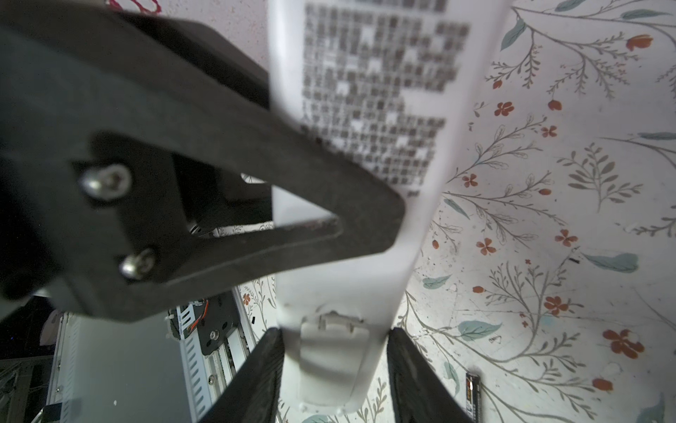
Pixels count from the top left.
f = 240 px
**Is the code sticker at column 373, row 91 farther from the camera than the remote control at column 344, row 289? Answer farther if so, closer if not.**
closer

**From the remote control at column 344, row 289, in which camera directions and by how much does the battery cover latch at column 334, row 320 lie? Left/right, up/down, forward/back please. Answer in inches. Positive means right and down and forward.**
[-0.1, 0.5, 0.2]

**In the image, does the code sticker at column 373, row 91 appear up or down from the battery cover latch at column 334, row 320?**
up

